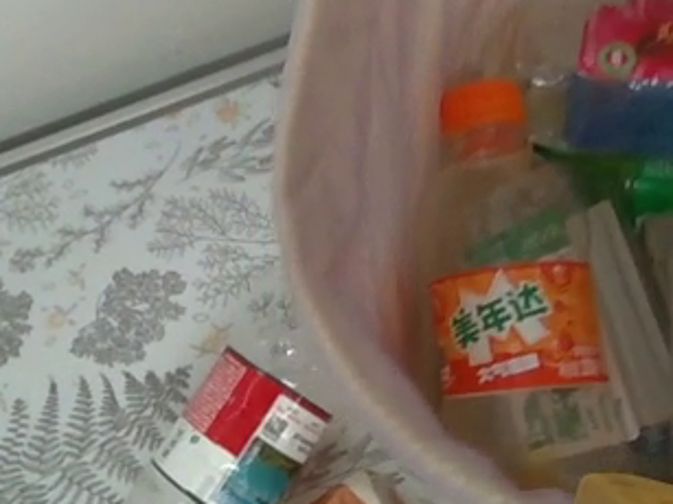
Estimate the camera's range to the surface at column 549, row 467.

12.4 inches.

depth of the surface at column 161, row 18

21.6 inches.

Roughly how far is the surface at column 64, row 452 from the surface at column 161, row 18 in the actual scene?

10.9 inches.

